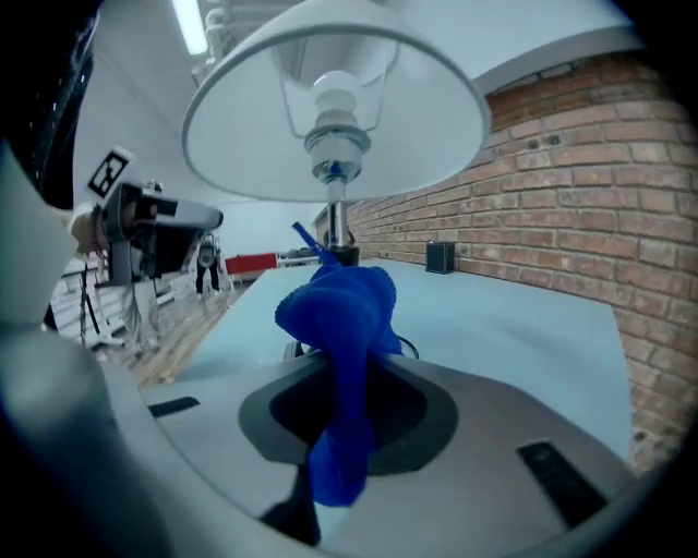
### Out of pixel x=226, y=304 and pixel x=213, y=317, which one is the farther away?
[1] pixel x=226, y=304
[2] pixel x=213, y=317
1

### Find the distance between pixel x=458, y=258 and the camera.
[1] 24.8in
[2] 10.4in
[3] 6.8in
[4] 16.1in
1

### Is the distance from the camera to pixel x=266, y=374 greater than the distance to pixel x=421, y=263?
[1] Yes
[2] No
2

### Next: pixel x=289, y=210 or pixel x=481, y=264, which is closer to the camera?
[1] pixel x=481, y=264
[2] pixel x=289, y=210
1

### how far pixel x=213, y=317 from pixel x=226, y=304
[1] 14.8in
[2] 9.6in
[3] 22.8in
3

